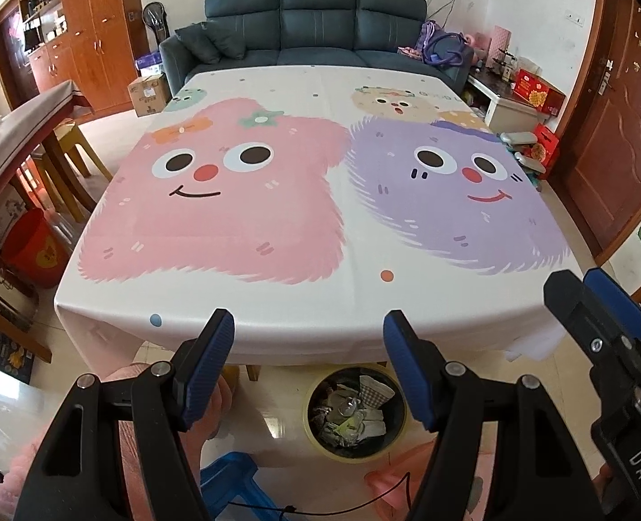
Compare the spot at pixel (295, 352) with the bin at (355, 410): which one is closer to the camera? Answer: the spot at pixel (295, 352)
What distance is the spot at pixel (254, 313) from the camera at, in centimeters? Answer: 20.7 centimeters
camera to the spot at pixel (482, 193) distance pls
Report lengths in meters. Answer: 0.298 meters
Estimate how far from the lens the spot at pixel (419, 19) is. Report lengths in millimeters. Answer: 1456 millimeters
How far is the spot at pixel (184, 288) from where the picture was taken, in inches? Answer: 8.4 inches
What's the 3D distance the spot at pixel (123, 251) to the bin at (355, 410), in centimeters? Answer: 58.3 centimeters
